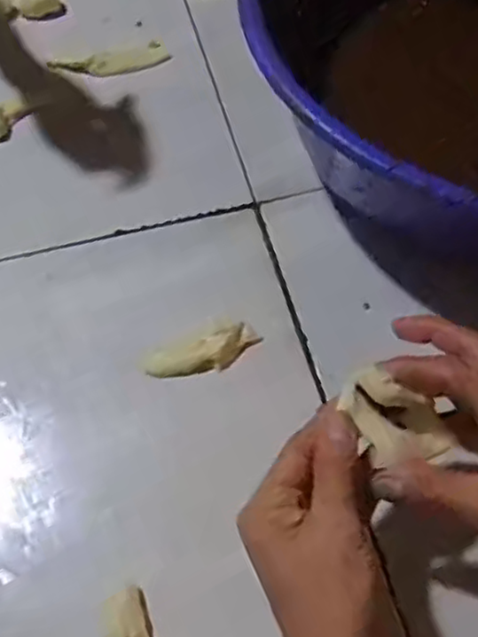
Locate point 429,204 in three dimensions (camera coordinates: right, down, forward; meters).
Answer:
(0.201, -0.120, 0.698)

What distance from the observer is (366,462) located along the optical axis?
378mm

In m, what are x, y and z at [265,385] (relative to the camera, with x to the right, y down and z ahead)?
(0.023, 0.057, 0.590)

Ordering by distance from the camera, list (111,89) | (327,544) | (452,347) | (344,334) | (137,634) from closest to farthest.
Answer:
(327,544), (452,347), (137,634), (344,334), (111,89)

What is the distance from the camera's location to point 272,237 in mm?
563

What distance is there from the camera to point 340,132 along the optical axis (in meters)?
0.424

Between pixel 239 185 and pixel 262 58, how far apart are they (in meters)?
0.145

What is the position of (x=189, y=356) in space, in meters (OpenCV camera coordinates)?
(-0.037, 0.027, 0.505)

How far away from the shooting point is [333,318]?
53.1 centimetres

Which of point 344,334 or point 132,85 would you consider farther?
point 132,85

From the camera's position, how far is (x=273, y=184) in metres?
0.585

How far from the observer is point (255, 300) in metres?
0.595

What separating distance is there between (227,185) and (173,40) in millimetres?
190

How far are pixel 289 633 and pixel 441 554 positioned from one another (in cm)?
17.8

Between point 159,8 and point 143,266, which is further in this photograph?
point 159,8

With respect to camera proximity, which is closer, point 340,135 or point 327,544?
point 327,544

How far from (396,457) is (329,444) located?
0.136ft

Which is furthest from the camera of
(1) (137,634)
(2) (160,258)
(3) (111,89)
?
(3) (111,89)

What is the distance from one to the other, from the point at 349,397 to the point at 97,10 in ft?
1.740

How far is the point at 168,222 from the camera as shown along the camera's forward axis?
57.8 cm

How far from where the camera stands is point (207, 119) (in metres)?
0.625

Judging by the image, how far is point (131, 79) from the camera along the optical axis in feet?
2.126

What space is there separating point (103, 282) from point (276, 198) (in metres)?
0.165
